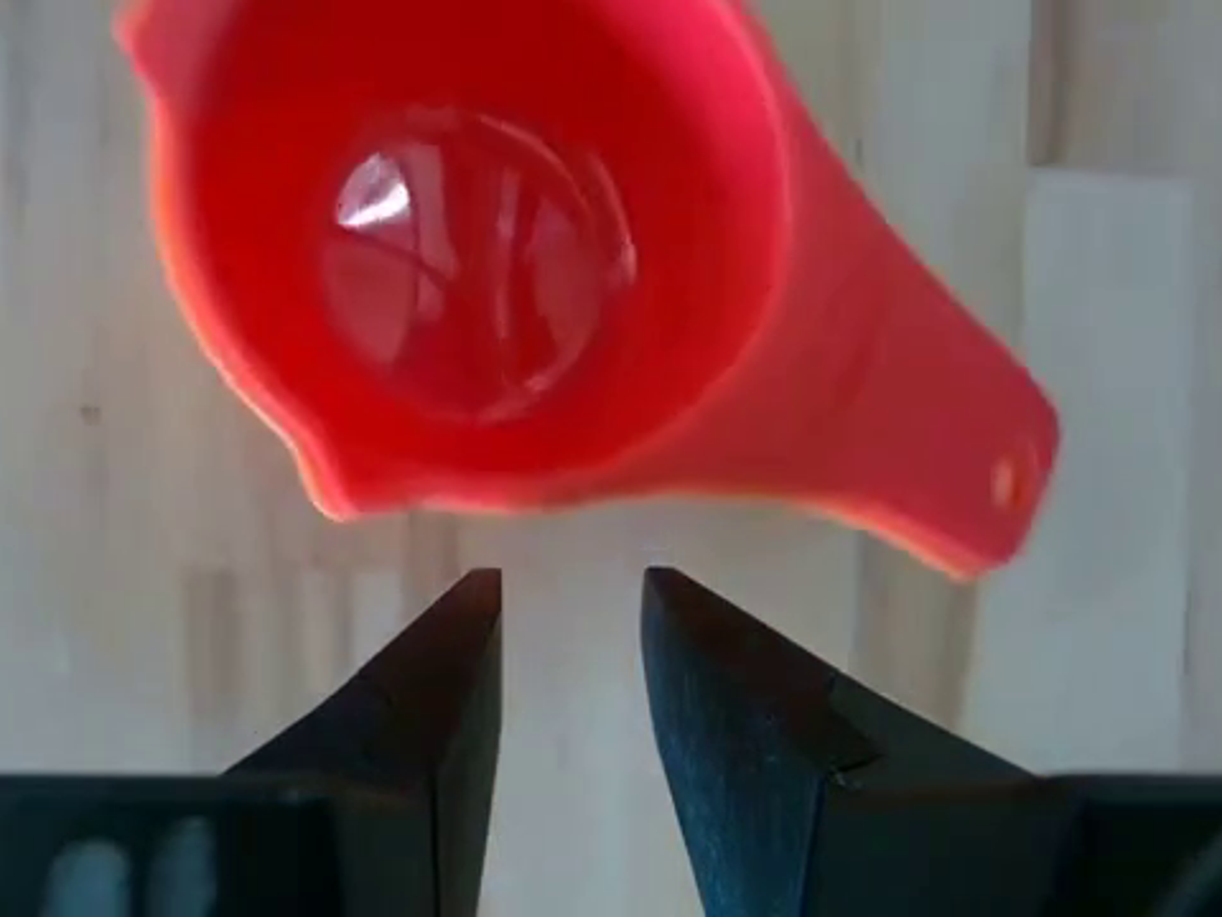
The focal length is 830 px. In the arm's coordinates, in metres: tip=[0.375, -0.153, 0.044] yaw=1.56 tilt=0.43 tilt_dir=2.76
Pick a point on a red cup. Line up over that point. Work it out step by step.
Red cup: at (556, 291)
Going straight down, the gripper lands at: (516, 576)
Offset right in the picture: about 0.005 m
Offset up in the picture: about 0.053 m
Picture right, in the arm's axes = (cos(yaw), sin(yaw)) = (cos(1.56), sin(1.56)) = (0.011, 1.000)
Picture up, in the arm's axes = (-sin(yaw), cos(yaw)) = (-1.000, 0.011)
Move = offset right * picture right + offset up * picture up = 0.005 * (0.011, 1.000) + 0.053 * (-1.000, 0.011) = (-0.053, 0.006) m
New position = tip + move = (0.375, -0.153) + (-0.053, 0.006) = (0.322, -0.147) m
Distance to move = sqrt((-0.053)^2 + 0.006^2) = 0.053 m
Already lined up (within 0.02 m)? 0.053 >= 0.02, so no
